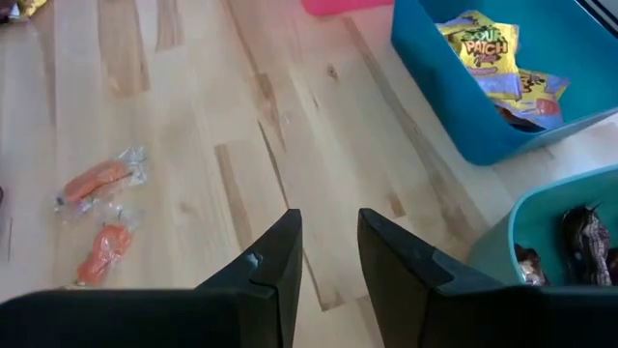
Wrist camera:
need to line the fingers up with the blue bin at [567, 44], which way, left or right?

Right

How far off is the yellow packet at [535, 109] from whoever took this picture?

10.2 inches

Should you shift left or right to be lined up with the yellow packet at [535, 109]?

Right

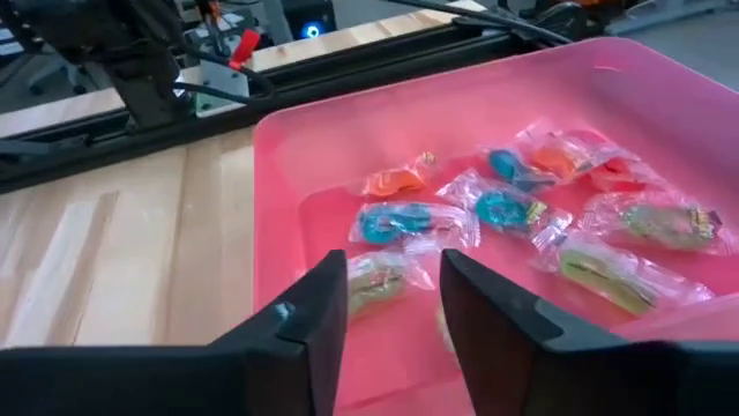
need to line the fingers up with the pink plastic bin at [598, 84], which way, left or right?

Right

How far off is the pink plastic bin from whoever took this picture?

10.7 inches

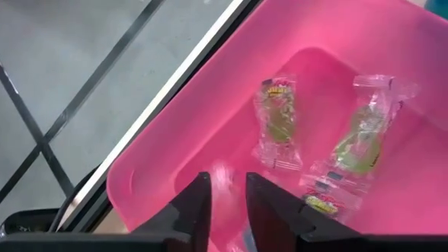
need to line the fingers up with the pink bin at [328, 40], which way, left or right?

Right

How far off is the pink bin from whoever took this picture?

7.0 inches

